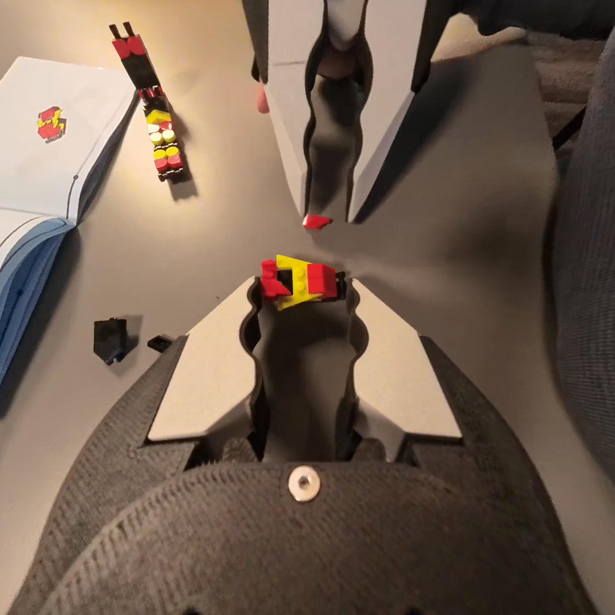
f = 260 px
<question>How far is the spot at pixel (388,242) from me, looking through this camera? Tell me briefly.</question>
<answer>Estimated at 6.5 inches.</answer>
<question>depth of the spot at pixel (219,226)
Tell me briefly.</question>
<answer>6.5 inches.</answer>
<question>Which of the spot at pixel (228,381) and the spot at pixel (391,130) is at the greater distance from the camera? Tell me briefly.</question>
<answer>The spot at pixel (391,130) is more distant.</answer>
